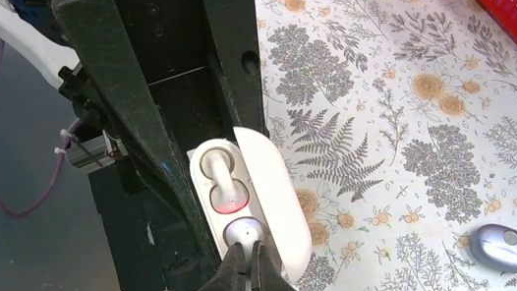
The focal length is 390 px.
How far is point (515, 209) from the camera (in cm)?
44.7
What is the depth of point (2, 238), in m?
0.520
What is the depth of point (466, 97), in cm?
50.3
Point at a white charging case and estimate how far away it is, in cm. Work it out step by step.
Pixel: (258, 167)
Edge pixels: (209, 225), (295, 193)
Apparent span = √((295 − 209)² + (225 − 193)²) = 92 px
Actual span ≈ 3.8 cm
Distance = focal length × actual span ÷ apparent span = 390 × 3.8 ÷ 92 = 16.1 cm
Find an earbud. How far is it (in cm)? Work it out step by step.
Pixel: (228, 197)
Edge pixels: (207, 152), (236, 210)
Apparent span = √((236 − 207)² + (210 − 152)²) = 65 px
Actual span ≈ 2.8 cm
Distance = focal length × actual span ÷ apparent span = 390 × 2.8 ÷ 65 = 16.8 cm
